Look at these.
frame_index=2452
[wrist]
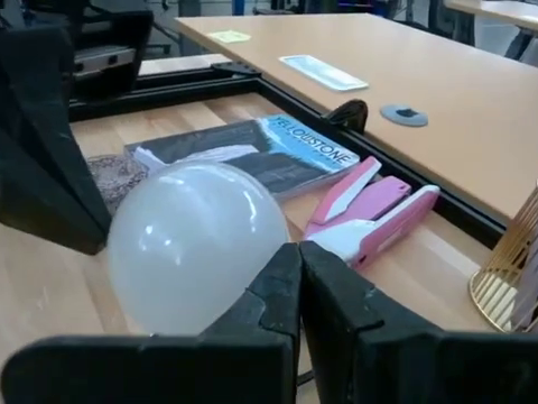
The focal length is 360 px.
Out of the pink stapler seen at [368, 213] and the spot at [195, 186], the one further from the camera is the pink stapler seen at [368, 213].
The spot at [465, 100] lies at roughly 646 millimeters from the camera.
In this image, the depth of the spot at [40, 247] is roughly 272 millimeters.
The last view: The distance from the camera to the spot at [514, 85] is 760 millimeters.
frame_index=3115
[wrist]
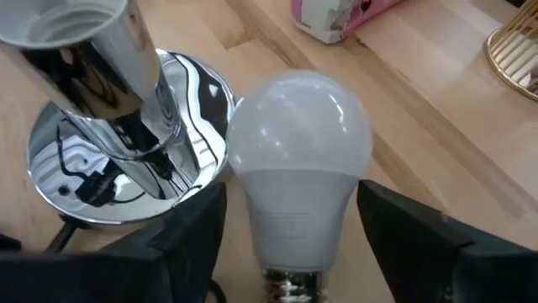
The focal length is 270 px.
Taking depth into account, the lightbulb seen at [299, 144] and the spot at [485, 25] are 206 millimeters apart.
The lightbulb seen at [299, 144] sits 94 millimeters from the camera.
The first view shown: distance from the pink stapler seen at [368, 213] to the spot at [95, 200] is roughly 226 millimeters
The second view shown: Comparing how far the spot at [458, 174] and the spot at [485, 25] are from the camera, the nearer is the spot at [458, 174].
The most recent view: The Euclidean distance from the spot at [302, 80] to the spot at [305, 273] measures 70 millimeters.
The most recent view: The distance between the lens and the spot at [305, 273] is 95 millimeters.
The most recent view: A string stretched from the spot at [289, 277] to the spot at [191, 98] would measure 94 millimeters.
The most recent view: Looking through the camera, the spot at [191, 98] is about 136 millimeters away.
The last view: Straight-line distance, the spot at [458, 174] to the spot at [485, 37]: 123 millimeters.
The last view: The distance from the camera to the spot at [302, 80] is 105 millimeters.
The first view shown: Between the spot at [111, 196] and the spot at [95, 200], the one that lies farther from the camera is the spot at [111, 196].
